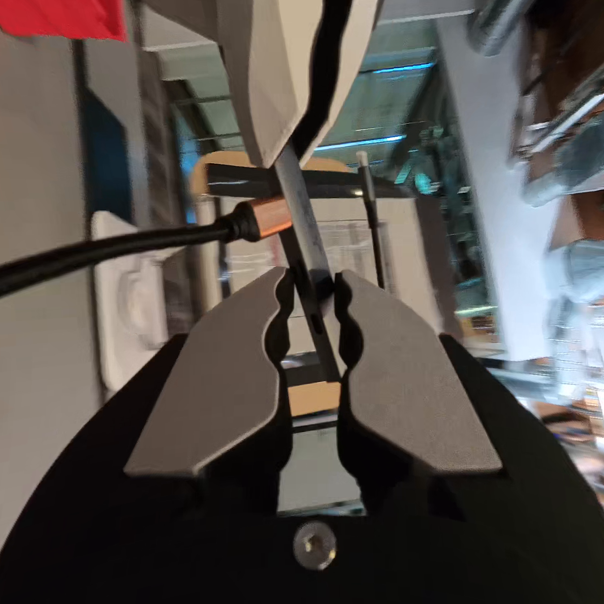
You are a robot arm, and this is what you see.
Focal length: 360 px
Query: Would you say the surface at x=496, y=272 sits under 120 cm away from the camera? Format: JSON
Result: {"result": false}
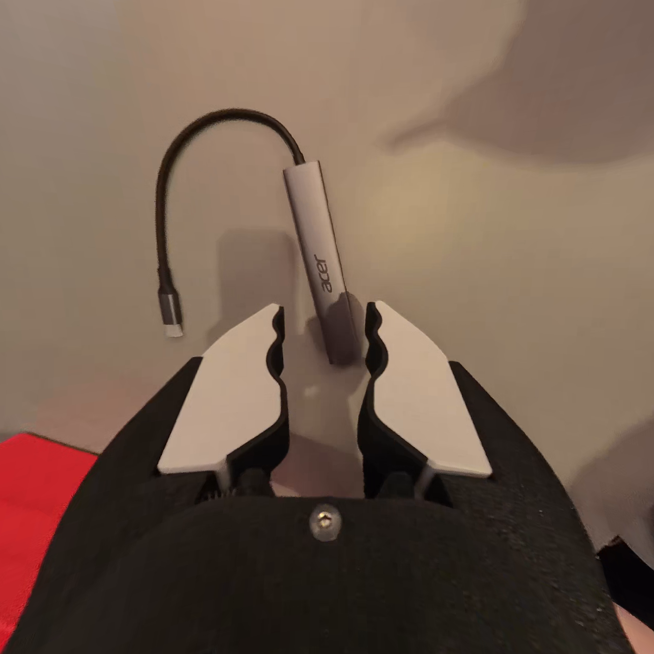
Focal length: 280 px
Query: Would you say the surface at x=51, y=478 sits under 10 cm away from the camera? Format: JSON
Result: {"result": false}
